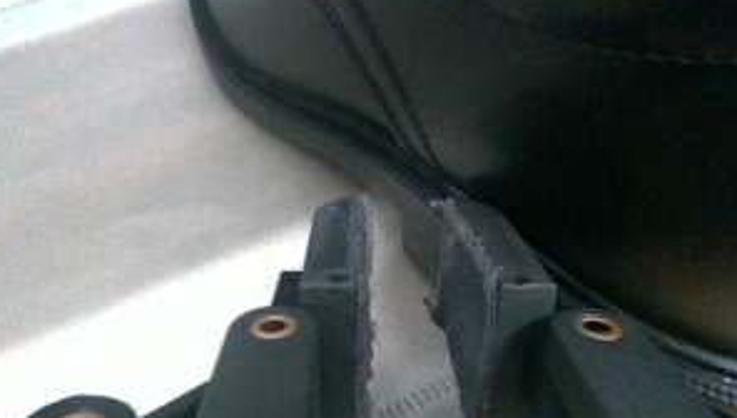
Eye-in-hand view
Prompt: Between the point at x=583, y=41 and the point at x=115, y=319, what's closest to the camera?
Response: the point at x=583, y=41

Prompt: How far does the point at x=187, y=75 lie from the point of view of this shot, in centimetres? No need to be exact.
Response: approximately 20 centimetres

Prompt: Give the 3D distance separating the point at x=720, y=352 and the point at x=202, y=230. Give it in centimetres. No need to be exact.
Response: approximately 13 centimetres

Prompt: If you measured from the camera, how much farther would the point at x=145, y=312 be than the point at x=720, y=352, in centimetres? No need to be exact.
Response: approximately 5 centimetres

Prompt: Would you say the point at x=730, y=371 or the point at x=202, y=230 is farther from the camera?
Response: the point at x=202, y=230

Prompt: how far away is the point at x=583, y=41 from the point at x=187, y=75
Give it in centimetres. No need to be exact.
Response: approximately 15 centimetres

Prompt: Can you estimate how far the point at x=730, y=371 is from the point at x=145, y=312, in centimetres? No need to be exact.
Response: approximately 13 centimetres

